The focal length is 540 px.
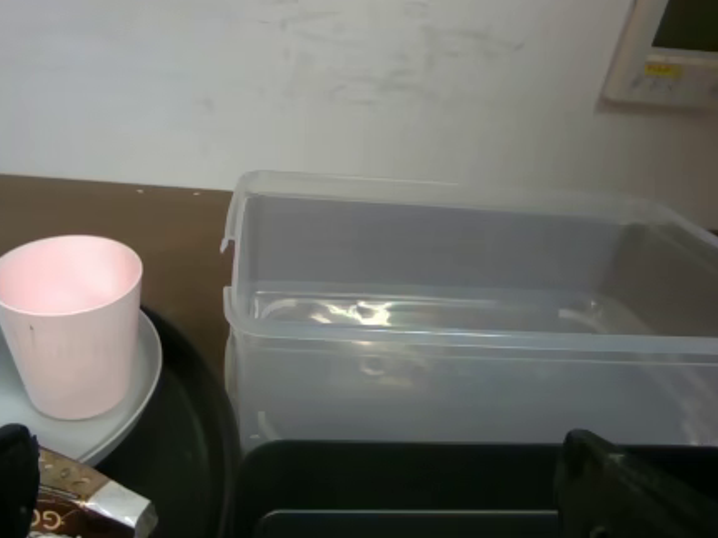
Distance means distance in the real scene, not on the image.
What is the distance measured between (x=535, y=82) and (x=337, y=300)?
334mm

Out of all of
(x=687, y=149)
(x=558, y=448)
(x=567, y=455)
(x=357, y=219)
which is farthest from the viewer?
(x=687, y=149)

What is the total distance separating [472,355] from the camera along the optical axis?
257 mm

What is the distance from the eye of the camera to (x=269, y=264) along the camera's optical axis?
1.375 ft

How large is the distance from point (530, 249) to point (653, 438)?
16.9 centimetres

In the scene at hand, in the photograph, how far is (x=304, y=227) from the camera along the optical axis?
406 mm

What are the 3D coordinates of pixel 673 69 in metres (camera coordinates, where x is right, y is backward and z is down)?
(0.320, -0.589, -0.206)

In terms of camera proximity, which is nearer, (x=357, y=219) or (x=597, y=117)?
(x=357, y=219)

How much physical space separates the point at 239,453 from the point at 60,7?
476 mm

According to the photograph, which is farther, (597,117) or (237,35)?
(597,117)

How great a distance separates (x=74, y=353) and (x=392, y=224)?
0.248 m

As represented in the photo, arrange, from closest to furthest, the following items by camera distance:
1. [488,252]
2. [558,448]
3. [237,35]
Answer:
1. [558,448]
2. [488,252]
3. [237,35]

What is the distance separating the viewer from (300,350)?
0.245 metres

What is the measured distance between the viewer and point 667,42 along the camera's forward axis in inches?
22.54

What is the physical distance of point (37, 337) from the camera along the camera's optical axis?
9.15 inches

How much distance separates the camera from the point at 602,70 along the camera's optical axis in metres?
0.588

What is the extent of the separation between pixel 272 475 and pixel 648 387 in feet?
0.635

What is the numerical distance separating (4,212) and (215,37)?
0.905ft

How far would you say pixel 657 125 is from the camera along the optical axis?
0.628 m

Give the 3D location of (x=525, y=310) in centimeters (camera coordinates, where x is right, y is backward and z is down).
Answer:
(13.6, -46.8, 3.4)

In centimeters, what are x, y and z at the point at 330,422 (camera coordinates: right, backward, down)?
(-1.6, -28.5, 8.0)

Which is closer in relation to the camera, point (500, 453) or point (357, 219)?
point (500, 453)

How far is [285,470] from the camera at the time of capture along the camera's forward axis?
25.9 cm
